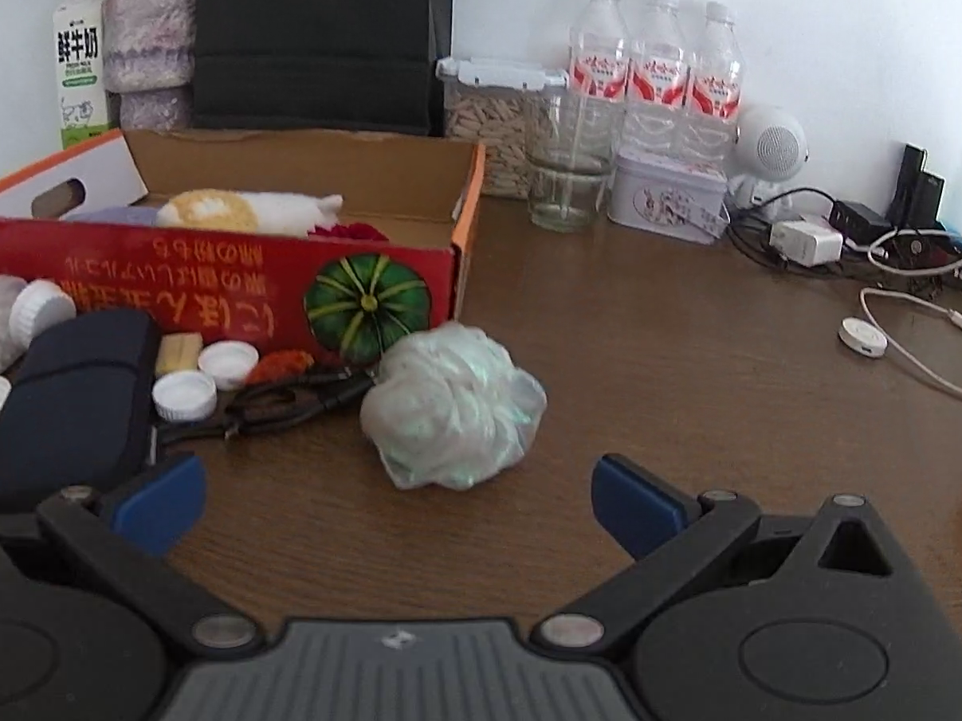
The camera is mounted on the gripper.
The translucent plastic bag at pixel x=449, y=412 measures 60 mm across.
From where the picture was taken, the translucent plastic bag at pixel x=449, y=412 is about 207 mm away.
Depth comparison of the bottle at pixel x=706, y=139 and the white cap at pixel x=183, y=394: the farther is the bottle.
